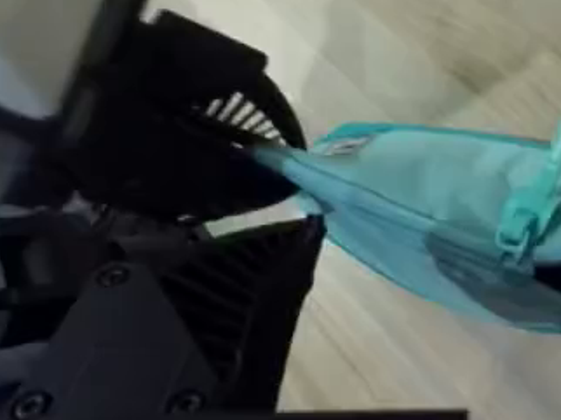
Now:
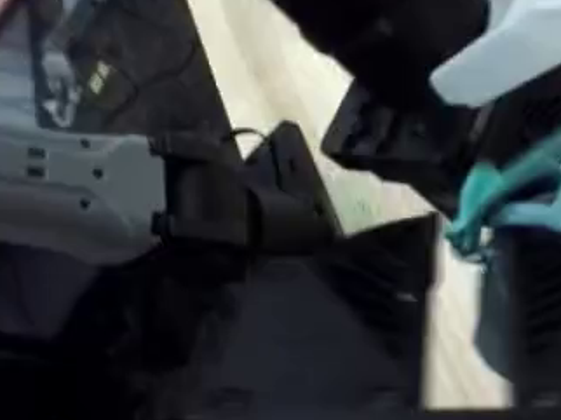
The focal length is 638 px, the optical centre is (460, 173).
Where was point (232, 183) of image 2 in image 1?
[82, 242]
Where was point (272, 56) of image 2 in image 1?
hidden
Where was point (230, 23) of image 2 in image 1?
hidden
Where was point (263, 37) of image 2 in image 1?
hidden
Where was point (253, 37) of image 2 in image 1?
hidden
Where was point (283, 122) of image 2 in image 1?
hidden
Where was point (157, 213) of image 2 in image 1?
out of view
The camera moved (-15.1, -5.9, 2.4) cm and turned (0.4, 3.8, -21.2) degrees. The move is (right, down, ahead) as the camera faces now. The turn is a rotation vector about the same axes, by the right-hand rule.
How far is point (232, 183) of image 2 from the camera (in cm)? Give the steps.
Same point in image 1: (82, 242)
Lens distortion: small
With the camera's turn undone = (82, 242) rotated by (-0.4, -3.8, 21.2) degrees = (23, 94)
Shift in x = 23 - 232 = -209 px
Pixels from centre = 23 - 460 = -437 px
Depth = (focal length · move right - pixels from centre · move ahead) / shift = (638 · (-15.1) - (-437) · 2.4) / (-209) = (-9633.8 - (-1048.8)) / (-209) = -8585 / (-209) = 41.1 cm
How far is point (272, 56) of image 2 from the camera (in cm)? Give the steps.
Same point in image 1: hidden, so can't triangulate
Depth by eye ≈ 58.3 cm
